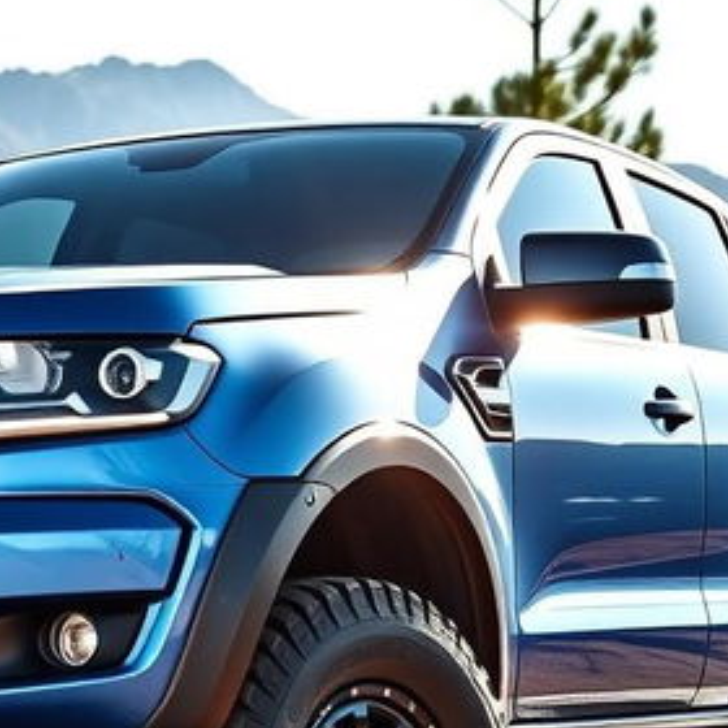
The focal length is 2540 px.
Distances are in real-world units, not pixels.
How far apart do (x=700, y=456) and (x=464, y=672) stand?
4.82ft

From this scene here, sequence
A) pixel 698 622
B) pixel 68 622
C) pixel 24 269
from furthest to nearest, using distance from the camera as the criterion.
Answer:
pixel 698 622 > pixel 24 269 > pixel 68 622

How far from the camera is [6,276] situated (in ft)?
15.3

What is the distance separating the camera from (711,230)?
7.12 metres

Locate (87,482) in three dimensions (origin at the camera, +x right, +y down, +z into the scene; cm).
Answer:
(-46, 20, 417)

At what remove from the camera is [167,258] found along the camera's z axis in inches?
218

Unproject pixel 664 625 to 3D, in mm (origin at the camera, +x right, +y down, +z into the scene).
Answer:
(687, 600, 5872)

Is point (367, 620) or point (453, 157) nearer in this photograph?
point (367, 620)

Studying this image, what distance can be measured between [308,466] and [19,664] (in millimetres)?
634

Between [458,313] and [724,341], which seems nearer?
[458,313]

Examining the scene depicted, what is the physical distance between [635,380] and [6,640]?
2.12 m

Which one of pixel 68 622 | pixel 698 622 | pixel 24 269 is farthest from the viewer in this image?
pixel 698 622

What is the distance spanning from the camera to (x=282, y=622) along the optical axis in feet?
14.6

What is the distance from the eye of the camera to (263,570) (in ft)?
14.1

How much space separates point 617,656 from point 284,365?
1.53 meters

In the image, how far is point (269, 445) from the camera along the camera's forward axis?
14.4ft

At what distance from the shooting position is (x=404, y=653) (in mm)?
4674

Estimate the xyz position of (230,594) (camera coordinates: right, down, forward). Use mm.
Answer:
(-224, 385, 4240)

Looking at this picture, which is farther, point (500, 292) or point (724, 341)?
point (724, 341)

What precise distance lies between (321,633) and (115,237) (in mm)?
1589

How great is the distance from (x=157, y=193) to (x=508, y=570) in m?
1.32

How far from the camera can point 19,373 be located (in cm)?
425

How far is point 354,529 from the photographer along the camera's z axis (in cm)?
507
